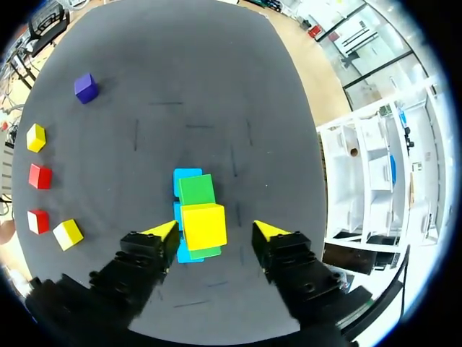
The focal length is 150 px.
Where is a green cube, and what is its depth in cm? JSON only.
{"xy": [196, 189], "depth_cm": 13.2}
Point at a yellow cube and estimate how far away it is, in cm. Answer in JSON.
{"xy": [204, 225], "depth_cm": 10.1}
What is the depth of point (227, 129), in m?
0.215
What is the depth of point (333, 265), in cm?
106.2
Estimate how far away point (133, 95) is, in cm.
17.5
